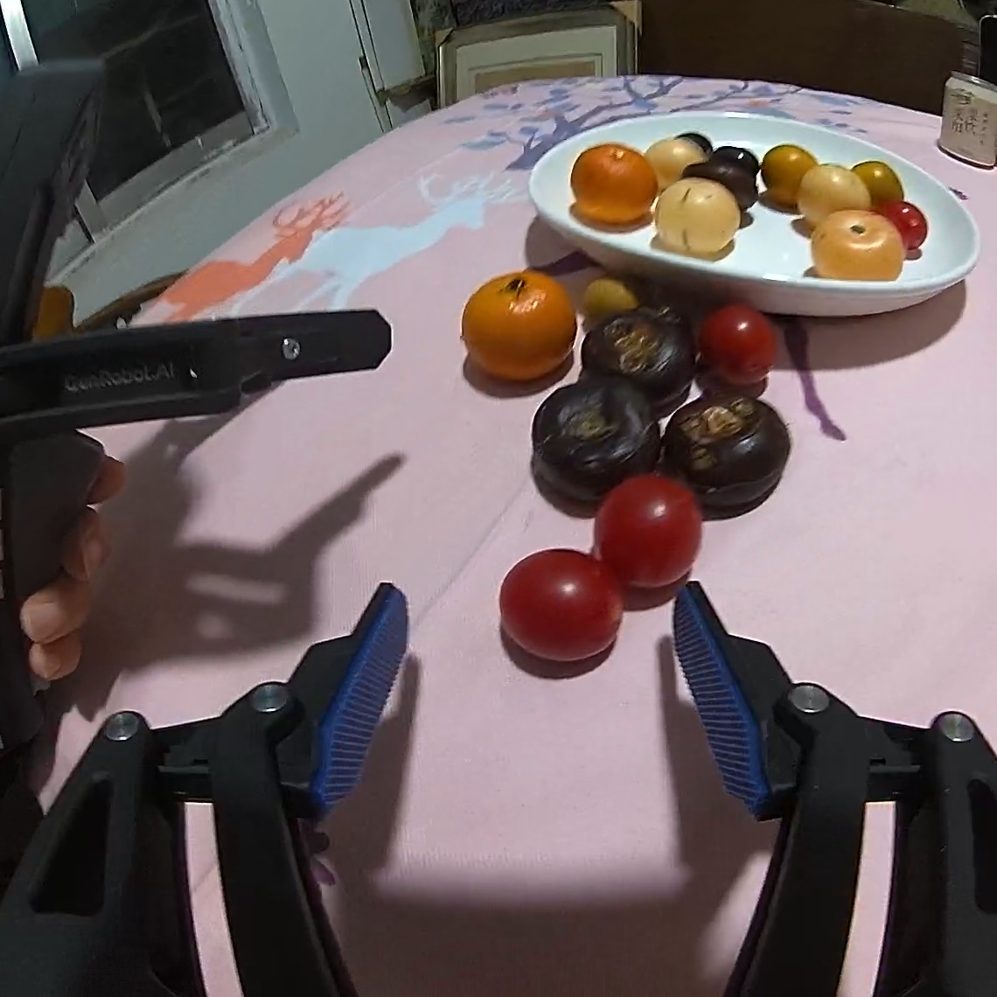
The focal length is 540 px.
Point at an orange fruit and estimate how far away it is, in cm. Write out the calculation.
Pixel: (517, 324)
Opposite edges: (468, 352), (570, 300)
Apparent span = sqrt((570 - 468)**2 + (352 - 300)**2) = 114 px
Real span ~ 4.4 cm
Distance from the camera = focal length * real span / apparent span = 540 * 4.4 / 114 = 20.8 cm
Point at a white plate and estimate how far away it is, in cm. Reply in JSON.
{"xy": [779, 288], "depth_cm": 17.7}
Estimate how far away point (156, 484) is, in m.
0.21
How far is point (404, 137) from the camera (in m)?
0.51
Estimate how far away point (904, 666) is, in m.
0.12
